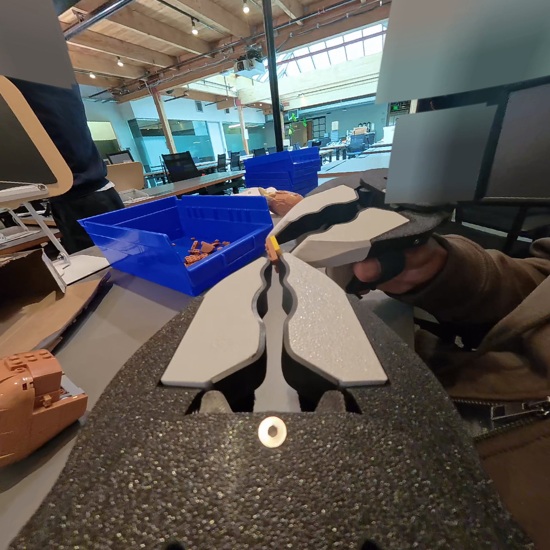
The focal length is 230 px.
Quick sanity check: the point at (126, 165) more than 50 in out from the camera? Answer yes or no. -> Yes.
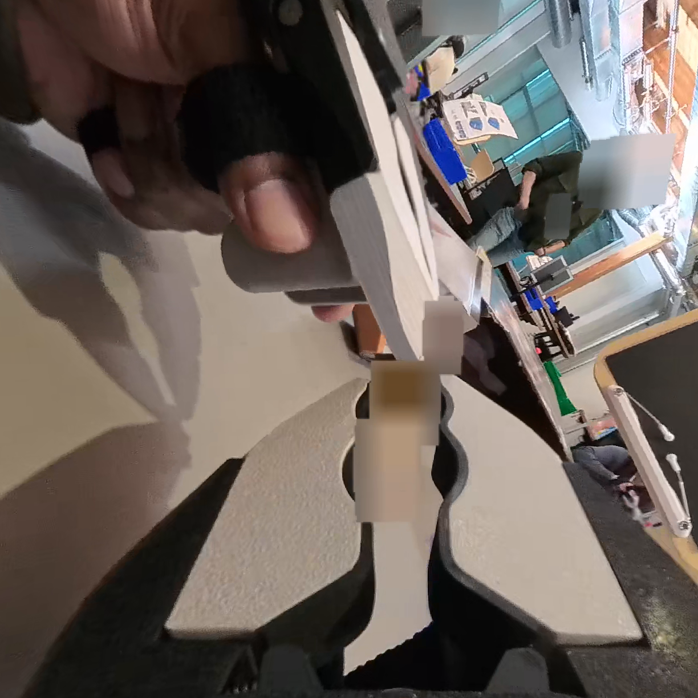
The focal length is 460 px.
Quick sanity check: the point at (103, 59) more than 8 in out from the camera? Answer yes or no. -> No.
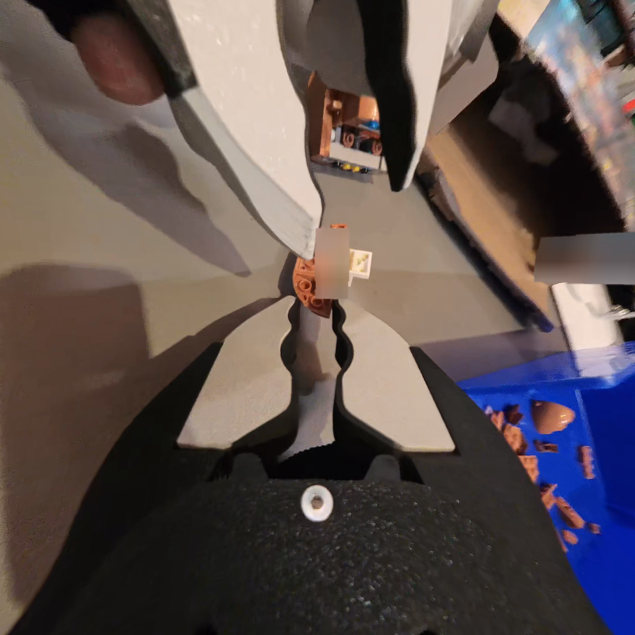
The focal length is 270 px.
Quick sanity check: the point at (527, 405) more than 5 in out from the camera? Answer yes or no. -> Yes.
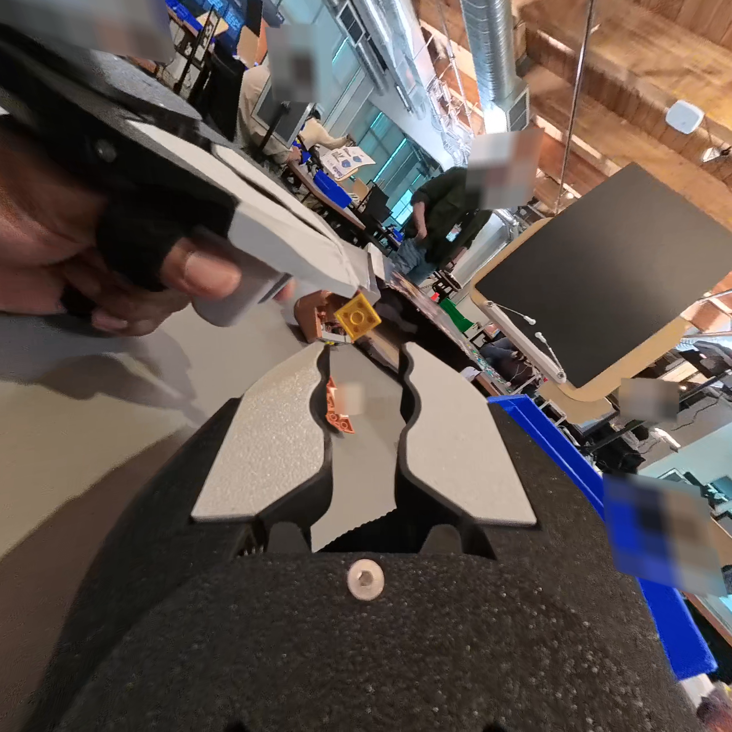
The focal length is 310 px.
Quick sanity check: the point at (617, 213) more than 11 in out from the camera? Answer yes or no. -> Yes.
